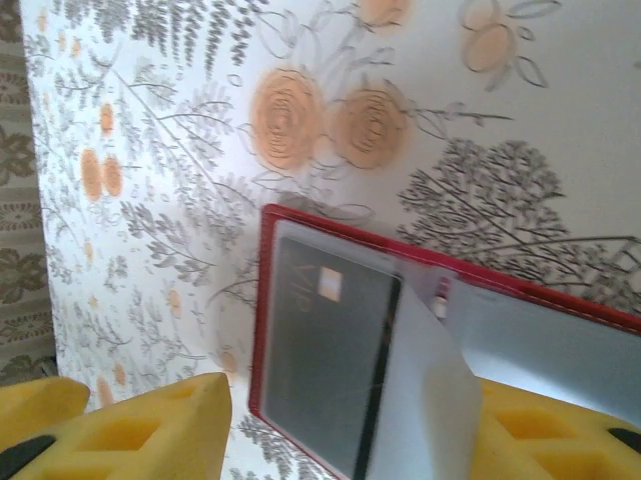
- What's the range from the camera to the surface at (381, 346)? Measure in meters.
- About 0.132 meters
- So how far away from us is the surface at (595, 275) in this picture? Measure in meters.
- About 0.095 meters
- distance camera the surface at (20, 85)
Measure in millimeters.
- About 422 millimeters
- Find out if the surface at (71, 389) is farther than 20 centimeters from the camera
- No
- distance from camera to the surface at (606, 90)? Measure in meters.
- About 0.088 meters
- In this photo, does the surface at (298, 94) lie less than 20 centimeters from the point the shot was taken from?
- Yes
